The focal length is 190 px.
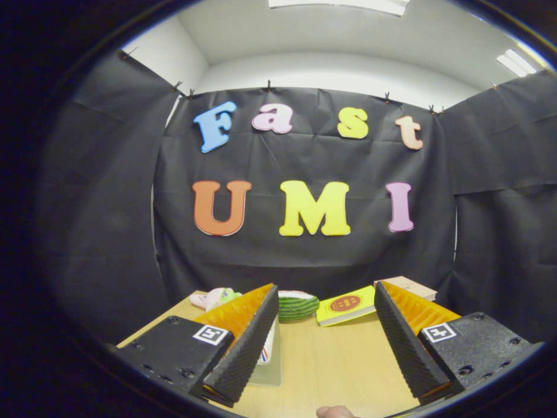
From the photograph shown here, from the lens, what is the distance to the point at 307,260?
36.06 inches

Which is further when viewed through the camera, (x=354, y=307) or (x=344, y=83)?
(x=344, y=83)

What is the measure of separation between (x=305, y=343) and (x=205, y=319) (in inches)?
24.04

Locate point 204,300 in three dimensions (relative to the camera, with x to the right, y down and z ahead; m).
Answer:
(-0.332, 0.421, 0.664)

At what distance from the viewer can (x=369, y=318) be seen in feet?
2.02

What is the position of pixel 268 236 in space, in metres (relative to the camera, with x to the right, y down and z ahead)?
(-0.050, 0.153, 0.948)

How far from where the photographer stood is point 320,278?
2.948ft

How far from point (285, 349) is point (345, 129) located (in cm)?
120.6

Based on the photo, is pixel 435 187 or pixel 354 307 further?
pixel 435 187

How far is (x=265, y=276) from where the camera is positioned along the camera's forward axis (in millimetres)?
923

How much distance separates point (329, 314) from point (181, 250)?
84.3 centimetres

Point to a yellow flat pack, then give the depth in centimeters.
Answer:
(346, 305), 64.0 centimeters

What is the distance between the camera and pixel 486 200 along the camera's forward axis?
56.3 centimetres

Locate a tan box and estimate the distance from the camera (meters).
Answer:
(410, 286), 0.637 meters

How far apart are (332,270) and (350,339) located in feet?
1.48

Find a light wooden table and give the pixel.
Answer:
(330,368)

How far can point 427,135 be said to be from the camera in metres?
0.88

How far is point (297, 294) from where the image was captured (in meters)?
0.69

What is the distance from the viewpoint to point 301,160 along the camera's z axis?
963 mm

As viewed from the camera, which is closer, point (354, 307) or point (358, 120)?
point (354, 307)
